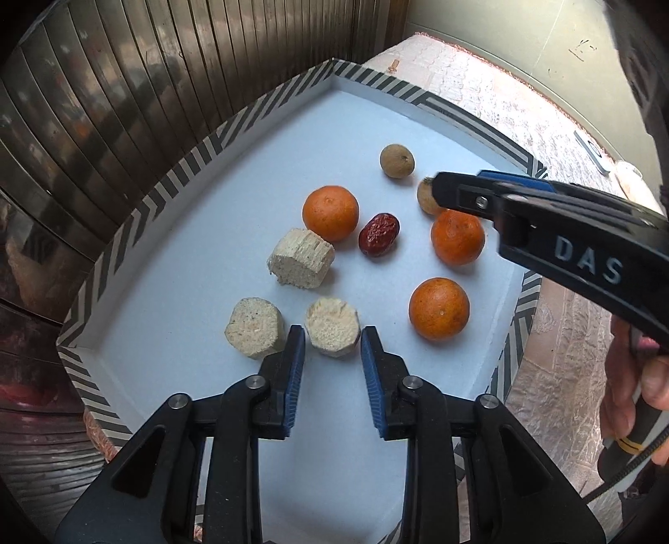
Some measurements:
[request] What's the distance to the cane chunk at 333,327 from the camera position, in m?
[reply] 0.115
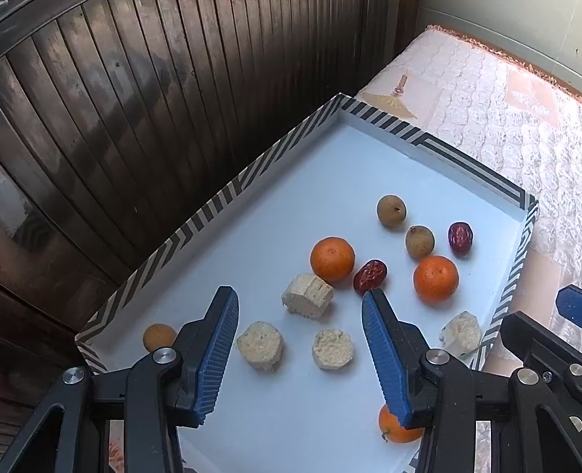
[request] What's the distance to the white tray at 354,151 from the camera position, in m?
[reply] 0.302
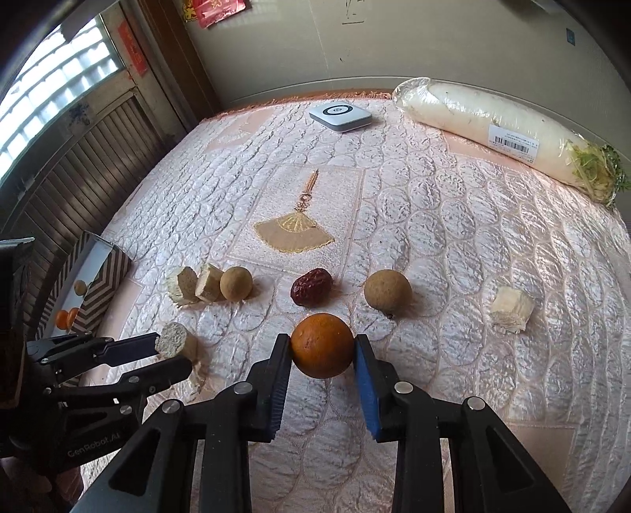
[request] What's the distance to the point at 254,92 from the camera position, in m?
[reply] 0.544
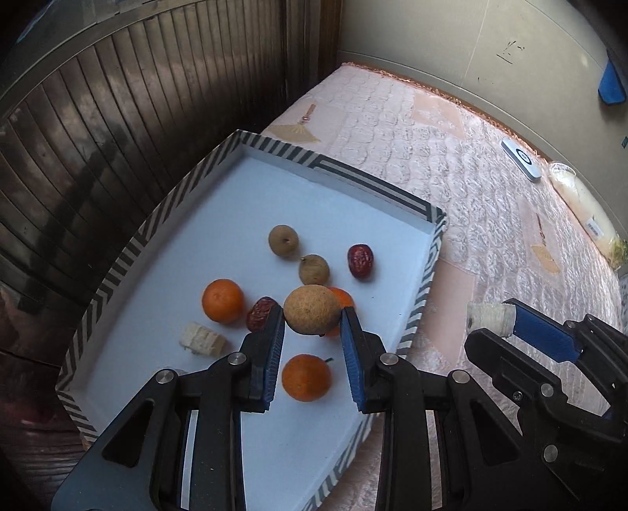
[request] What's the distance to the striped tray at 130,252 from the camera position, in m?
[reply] 0.164
